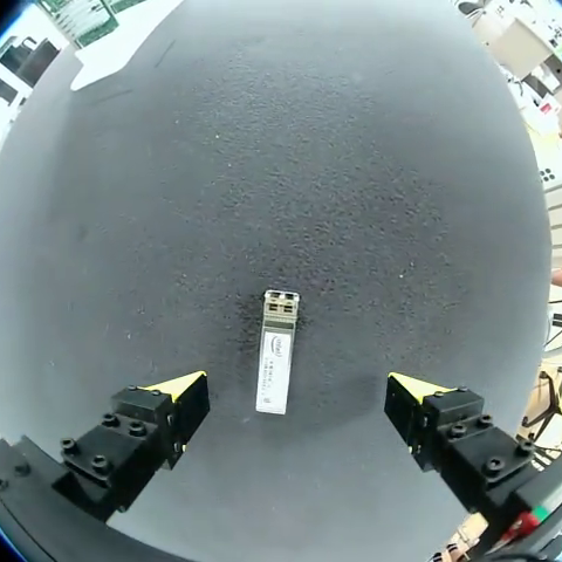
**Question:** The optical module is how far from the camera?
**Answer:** ~9.9 cm

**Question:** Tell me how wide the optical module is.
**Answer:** ~1.3 cm

